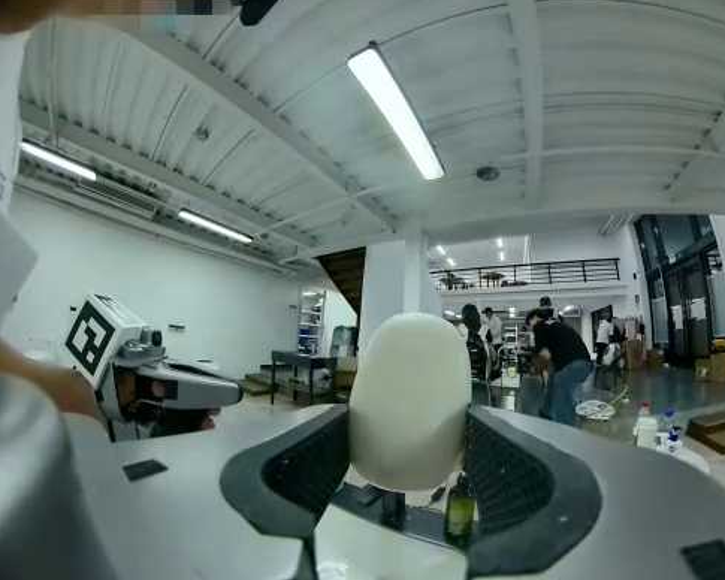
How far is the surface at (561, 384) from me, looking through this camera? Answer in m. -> 1.31
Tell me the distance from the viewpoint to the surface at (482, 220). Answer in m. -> 2.46
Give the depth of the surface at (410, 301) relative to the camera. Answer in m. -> 2.76
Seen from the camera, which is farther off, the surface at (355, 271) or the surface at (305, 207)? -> surface at (355, 271)
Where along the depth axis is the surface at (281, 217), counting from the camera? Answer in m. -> 3.50
